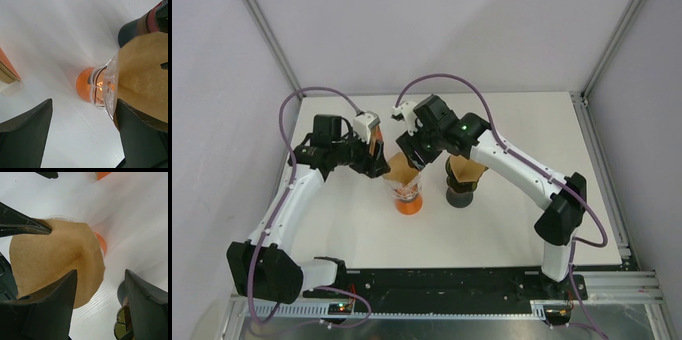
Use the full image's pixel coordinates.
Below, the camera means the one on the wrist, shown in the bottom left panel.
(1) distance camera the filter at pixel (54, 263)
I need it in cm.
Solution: 17.1cm.
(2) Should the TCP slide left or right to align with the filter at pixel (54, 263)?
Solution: Left.
